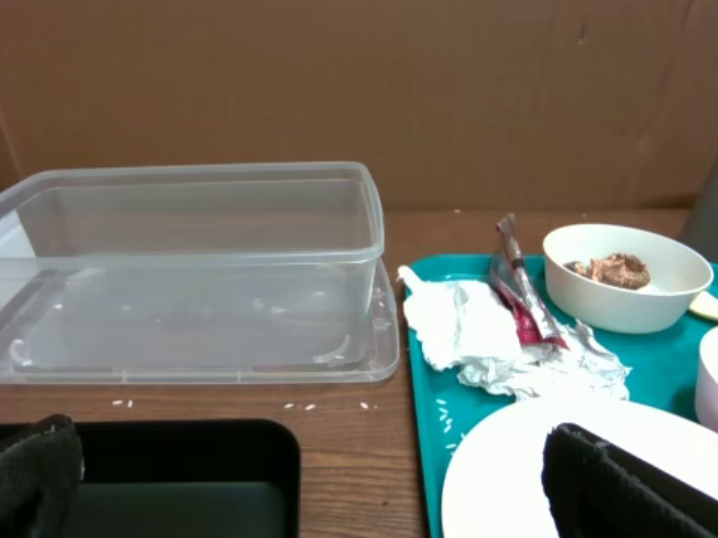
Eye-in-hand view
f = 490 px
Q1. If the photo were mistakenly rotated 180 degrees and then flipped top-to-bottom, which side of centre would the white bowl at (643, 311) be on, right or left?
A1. left

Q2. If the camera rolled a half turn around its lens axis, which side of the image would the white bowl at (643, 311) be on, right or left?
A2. left

